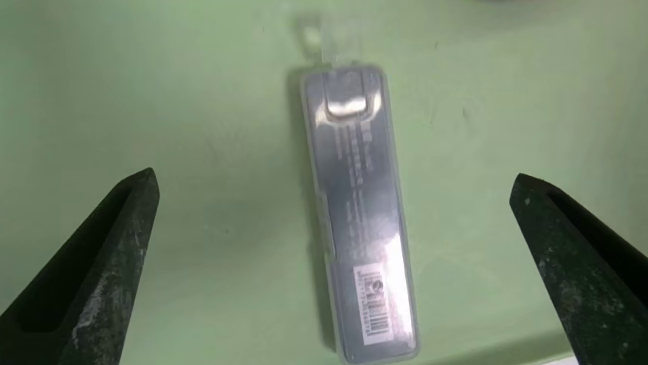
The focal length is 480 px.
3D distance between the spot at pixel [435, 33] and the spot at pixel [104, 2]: 143 mm
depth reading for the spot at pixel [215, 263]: 205 mm
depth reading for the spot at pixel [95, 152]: 199 mm
